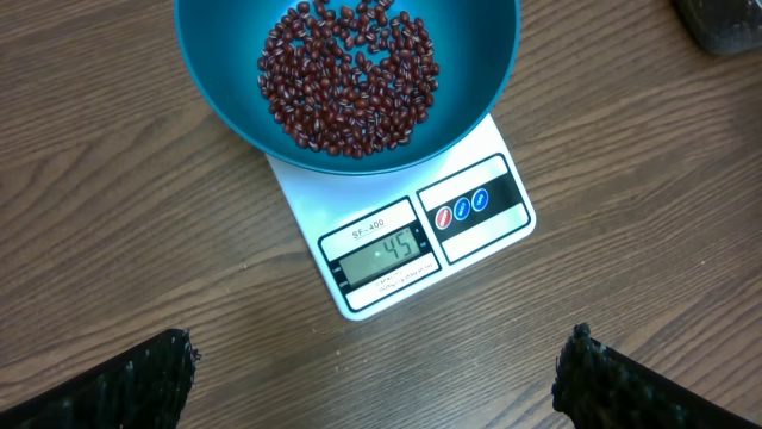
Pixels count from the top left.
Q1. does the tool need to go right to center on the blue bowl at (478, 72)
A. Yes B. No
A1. A

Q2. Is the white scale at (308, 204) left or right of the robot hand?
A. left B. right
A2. A

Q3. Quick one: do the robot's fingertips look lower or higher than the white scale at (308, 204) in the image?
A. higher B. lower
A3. B

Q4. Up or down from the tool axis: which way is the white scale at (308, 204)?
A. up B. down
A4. B

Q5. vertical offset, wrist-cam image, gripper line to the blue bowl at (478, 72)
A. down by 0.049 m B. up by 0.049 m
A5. B

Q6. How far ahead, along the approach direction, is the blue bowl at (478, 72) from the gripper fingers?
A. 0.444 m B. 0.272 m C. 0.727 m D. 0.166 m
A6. D

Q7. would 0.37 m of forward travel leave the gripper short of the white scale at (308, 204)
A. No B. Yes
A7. A

